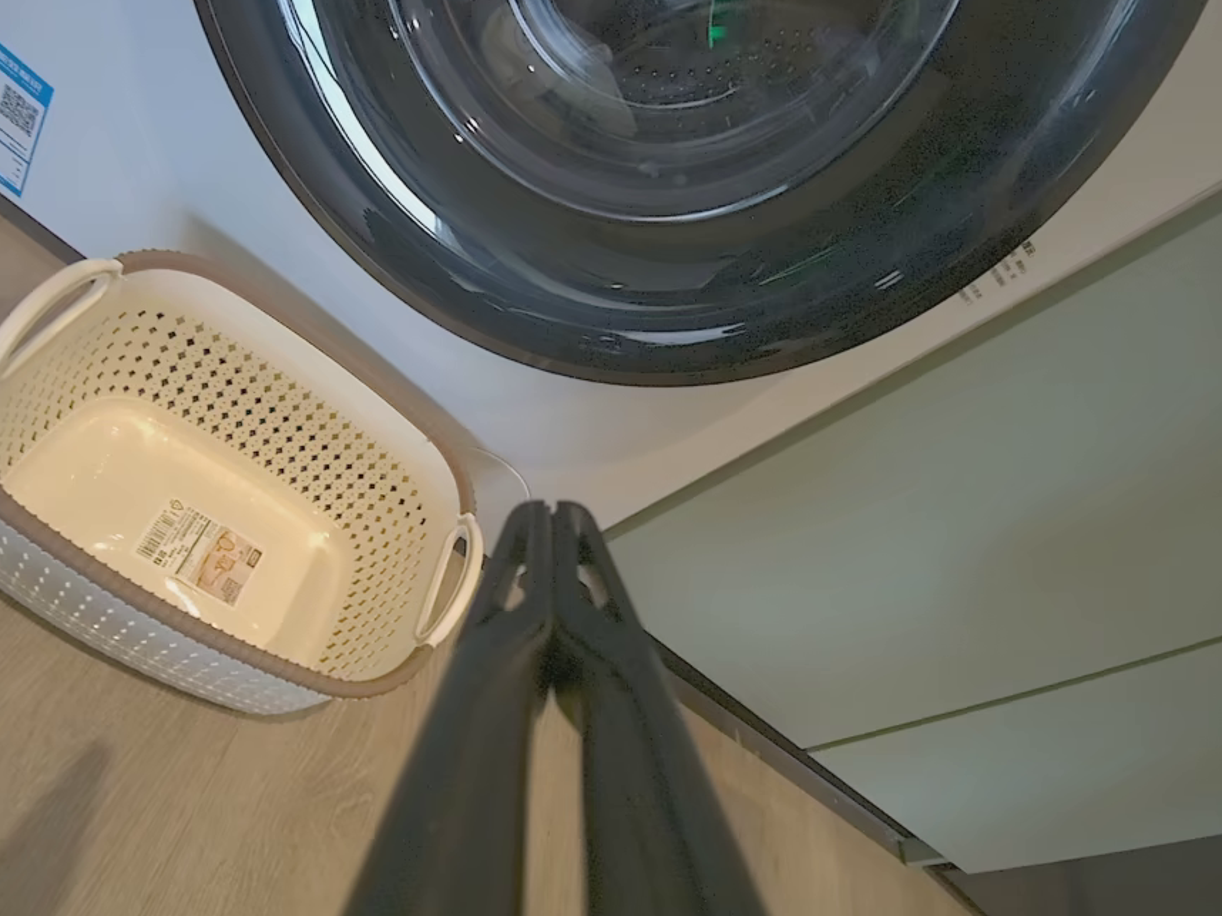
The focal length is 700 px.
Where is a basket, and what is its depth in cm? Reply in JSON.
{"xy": [218, 509], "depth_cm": 54.7}
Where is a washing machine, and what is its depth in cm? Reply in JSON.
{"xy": [648, 171], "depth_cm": 42.3}
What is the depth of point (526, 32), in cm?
40.0
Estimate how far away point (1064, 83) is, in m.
0.344
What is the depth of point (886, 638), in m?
0.652
